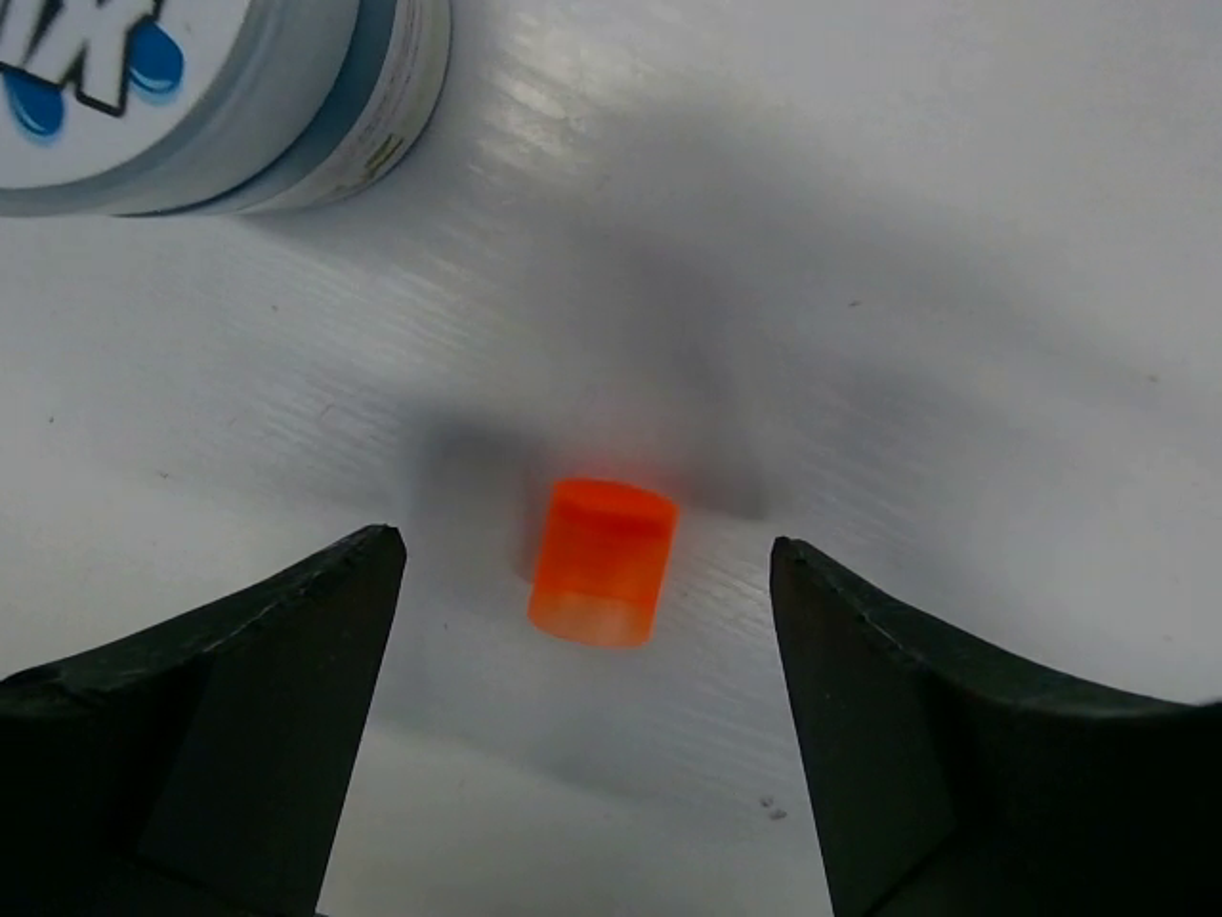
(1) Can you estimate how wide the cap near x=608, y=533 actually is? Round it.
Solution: To fit around the cap near x=608, y=533, the fingers should spread 1 inch.
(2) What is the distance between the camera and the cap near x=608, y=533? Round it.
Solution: The range from the camera to the cap near x=608, y=533 is 6 inches.
